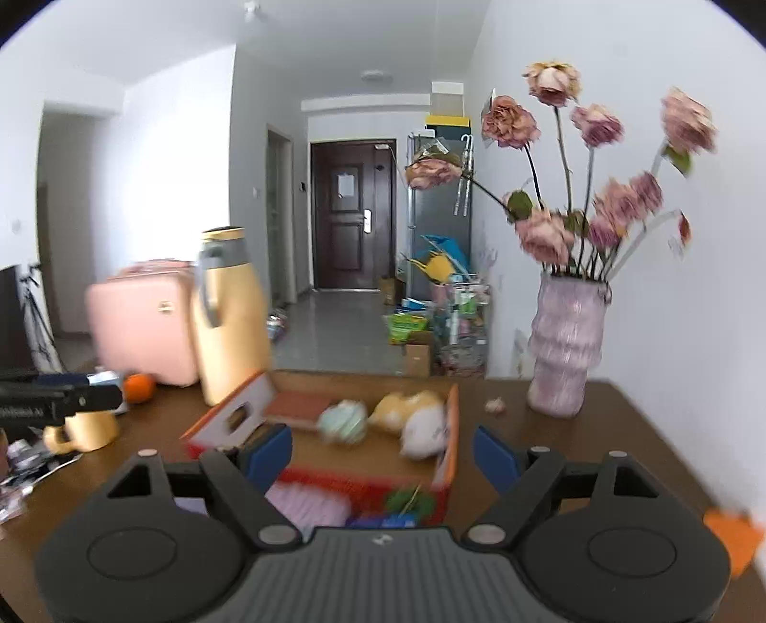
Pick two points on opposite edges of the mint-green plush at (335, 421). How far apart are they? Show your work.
Physical span ≈ 7.1 cm
Endpoints: (317, 421), (367, 421)
Span in the image = 367 - 317 = 50 px
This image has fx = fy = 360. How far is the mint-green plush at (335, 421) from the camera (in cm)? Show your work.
Distance from the camera = focal length × physical span / span in the image = 360 × 7.1 / 50 = 51.1 cm
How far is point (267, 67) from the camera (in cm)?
257.0
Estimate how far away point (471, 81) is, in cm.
238.2
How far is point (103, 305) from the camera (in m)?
0.575
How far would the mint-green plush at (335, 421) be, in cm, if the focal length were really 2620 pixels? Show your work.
Distance from the camera = focal length × physical span / span in the image = 2620 × 7.1 / 50 = 372.0 cm
